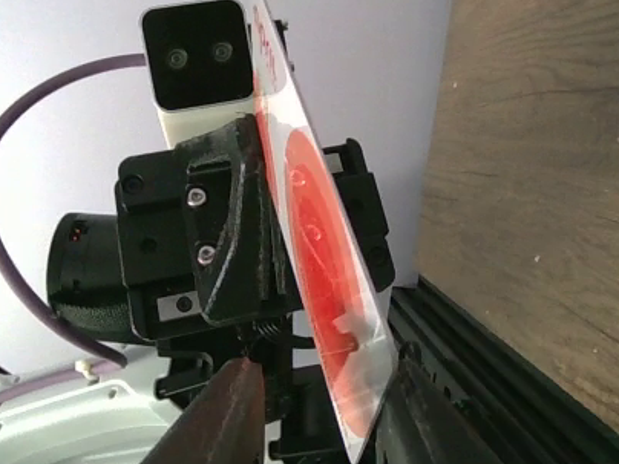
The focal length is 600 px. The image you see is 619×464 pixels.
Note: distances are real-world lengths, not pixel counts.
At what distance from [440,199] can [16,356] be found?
0.53m

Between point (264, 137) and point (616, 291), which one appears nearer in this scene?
point (264, 137)

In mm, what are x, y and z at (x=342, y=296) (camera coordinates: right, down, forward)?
(6, 11, 108)

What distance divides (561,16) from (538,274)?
0.18 meters

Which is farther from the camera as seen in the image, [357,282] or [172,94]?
[172,94]

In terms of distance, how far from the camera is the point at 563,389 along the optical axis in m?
0.38

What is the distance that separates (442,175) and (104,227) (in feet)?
1.35

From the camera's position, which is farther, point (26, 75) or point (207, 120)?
point (26, 75)

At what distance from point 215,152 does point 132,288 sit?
0.07 metres

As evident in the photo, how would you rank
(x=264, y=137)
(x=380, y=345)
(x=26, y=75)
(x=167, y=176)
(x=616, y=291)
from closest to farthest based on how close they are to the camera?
(x=380, y=345)
(x=264, y=137)
(x=167, y=176)
(x=616, y=291)
(x=26, y=75)

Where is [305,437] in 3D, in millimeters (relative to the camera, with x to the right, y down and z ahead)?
(-3, 135, 409)

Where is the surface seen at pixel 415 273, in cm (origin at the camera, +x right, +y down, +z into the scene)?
(13.5, 5.1, 76.7)

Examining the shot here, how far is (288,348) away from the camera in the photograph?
0.35 m

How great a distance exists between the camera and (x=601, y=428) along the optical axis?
33.4 centimetres

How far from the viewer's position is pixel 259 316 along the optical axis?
21.3 cm

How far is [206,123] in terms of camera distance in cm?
24.6

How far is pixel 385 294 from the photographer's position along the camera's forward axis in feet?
2.48

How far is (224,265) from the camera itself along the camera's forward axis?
18.9 cm

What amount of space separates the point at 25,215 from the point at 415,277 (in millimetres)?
479

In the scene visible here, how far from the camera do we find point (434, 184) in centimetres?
64.7

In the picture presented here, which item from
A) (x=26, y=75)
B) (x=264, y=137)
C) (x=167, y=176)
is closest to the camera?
(x=264, y=137)

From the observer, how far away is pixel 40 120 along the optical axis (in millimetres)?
679

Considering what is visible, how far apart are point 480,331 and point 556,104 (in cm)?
20.3
